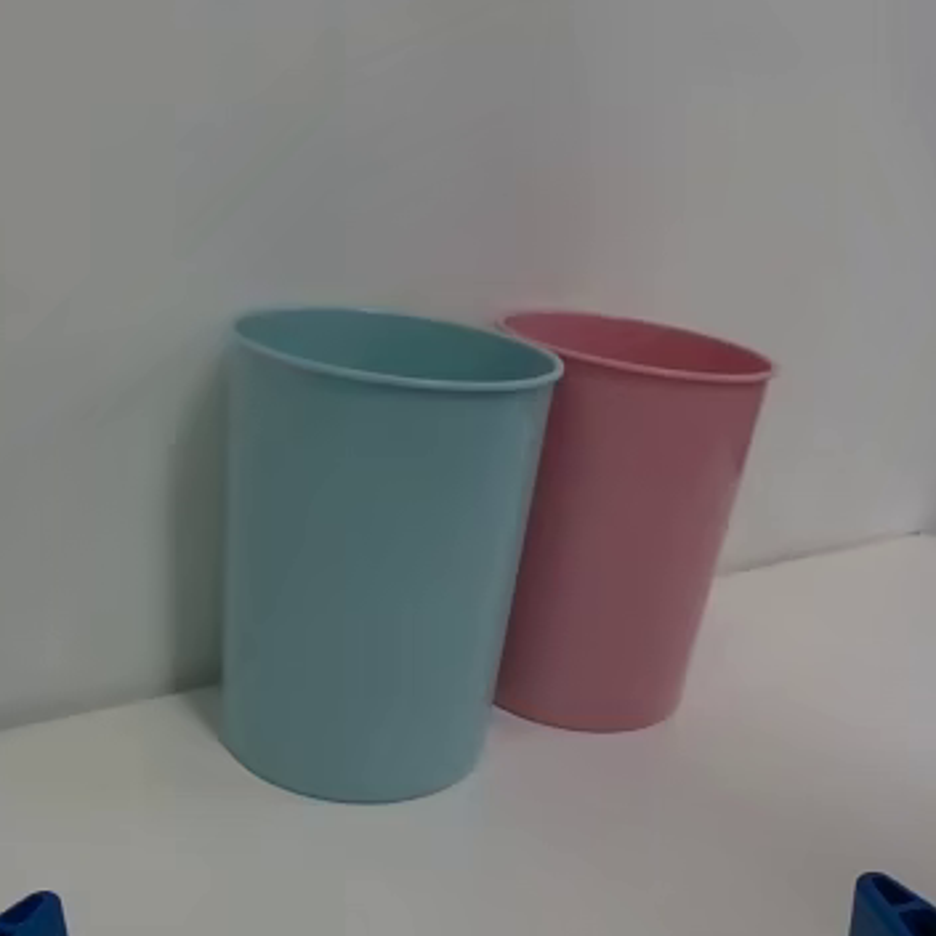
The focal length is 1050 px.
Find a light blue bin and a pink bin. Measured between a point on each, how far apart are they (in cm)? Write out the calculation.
Light blue bin: at (376, 549), depth ≈ 48.7 cm
Pink bin: at (620, 519), depth ≈ 58.5 cm
Gap across the image ≈ 13.0 cm
Depth gap = 58.5 − 48.7 = 9.8 cm
Straight-line distance = √(gap across the image² + depth gap²) = √(13.0² + 9.8²) = 16.3 cm
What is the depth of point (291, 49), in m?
0.51
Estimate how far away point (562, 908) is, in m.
0.49
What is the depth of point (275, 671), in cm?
52.6
